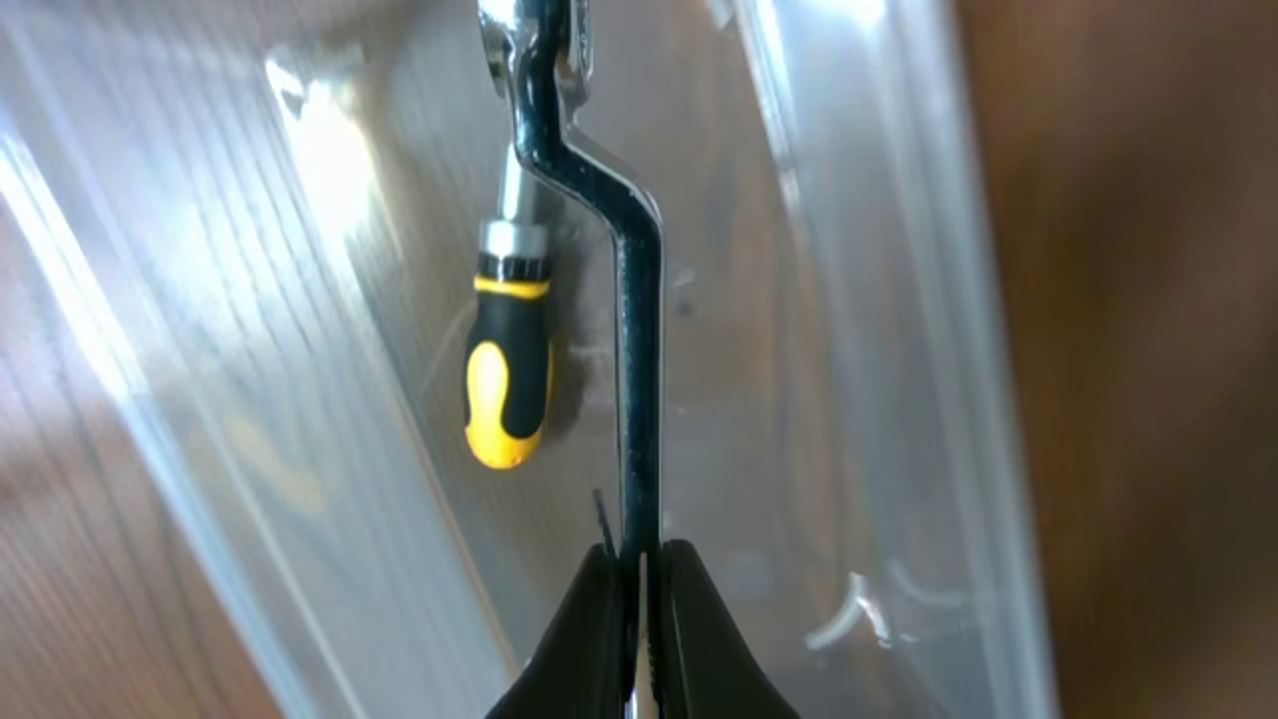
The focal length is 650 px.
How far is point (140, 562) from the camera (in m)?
0.264
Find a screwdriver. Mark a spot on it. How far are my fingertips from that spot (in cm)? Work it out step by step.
Where the fingertips would meet: at (631, 595), depth ~ 9.5 cm
Screwdriver: at (508, 342), depth ~ 21.3 cm
Ahead = object depth - fingertip depth = 21.3 - 9.5 = 11.8 cm
Right of the fingertips ~ -4.1 cm
Down from the fingertips ~ -4.0 cm
Straight-line distance = sqrt(ahead**2 + right**2 + down**2) = sqrt(11.8**2 + (-4.1)**2 + (-4.0)**2) = 13.1 cm
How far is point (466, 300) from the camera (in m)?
0.234
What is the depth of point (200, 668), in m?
0.278
